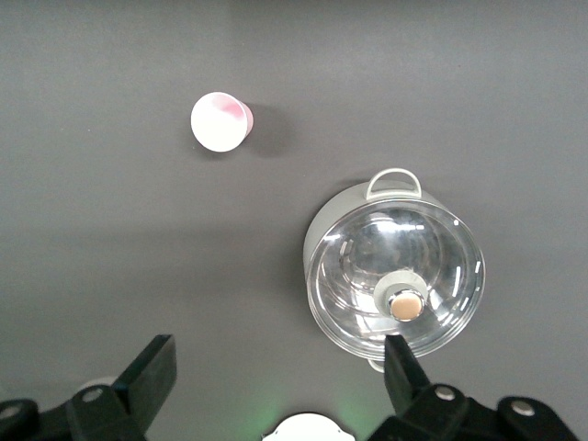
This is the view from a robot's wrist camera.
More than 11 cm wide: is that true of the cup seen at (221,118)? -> Nope.
